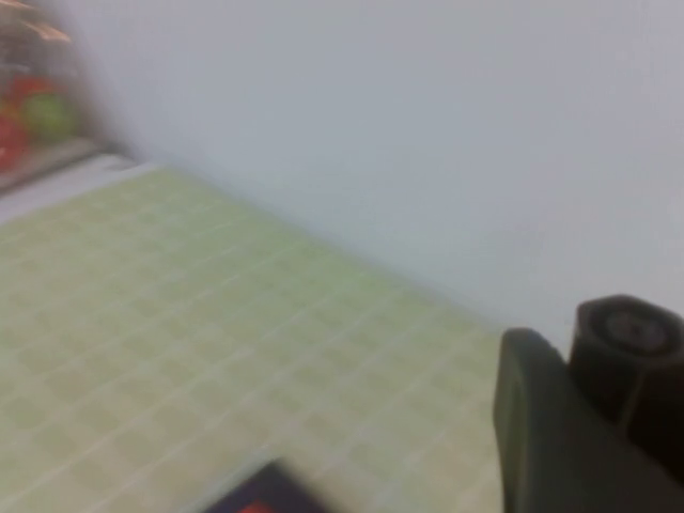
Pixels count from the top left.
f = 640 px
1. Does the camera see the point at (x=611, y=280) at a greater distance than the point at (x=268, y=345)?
Nope.
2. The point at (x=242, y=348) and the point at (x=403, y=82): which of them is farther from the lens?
point at (x=242, y=348)
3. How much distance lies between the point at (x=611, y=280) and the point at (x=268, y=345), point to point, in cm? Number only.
30.6
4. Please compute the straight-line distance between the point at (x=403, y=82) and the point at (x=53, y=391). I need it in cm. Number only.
39.5
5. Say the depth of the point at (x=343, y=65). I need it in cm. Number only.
56.4
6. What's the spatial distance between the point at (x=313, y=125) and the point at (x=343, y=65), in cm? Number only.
8.7
